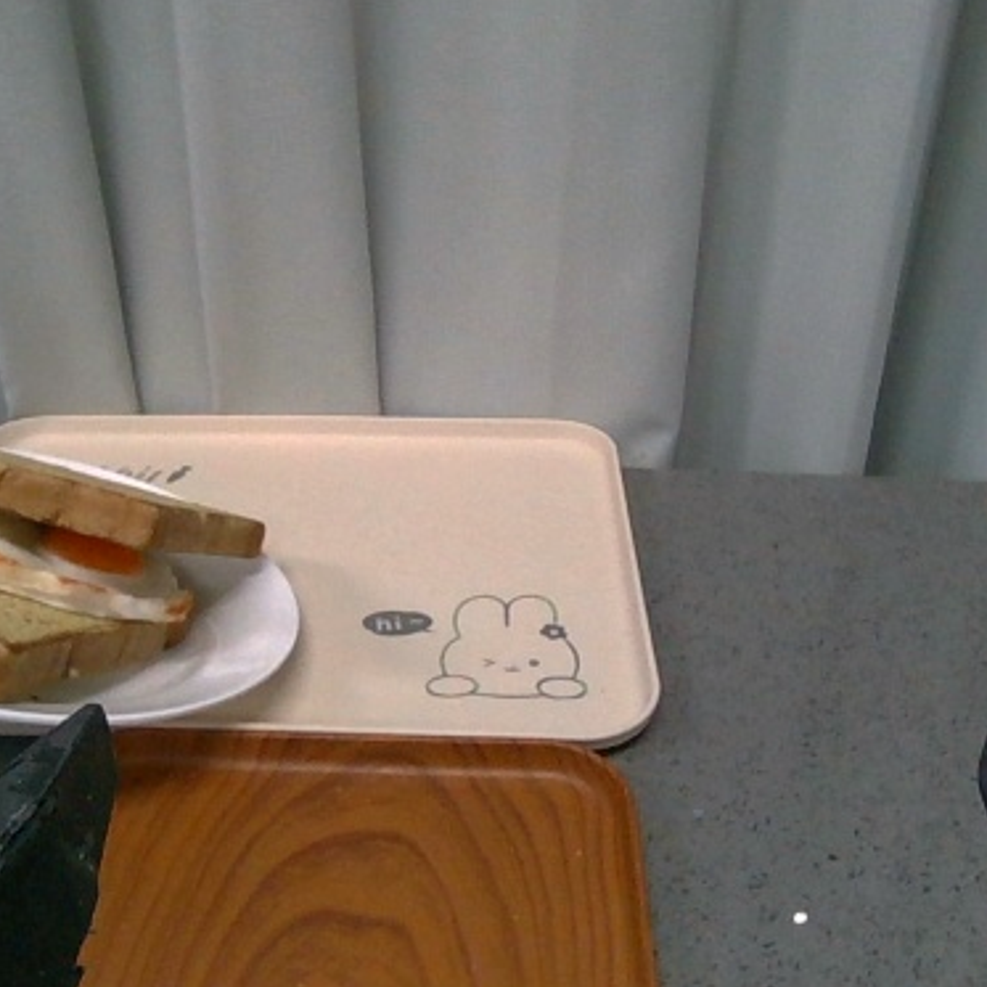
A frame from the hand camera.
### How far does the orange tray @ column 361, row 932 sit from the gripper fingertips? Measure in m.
0.28 m

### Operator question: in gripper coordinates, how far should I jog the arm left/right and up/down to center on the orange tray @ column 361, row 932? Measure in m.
left by 0.04 m, down by 0.23 m

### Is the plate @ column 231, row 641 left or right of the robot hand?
left

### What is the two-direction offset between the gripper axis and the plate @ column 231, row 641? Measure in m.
left by 0.10 m, down by 0.22 m

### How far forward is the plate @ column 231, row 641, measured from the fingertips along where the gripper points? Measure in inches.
12 in

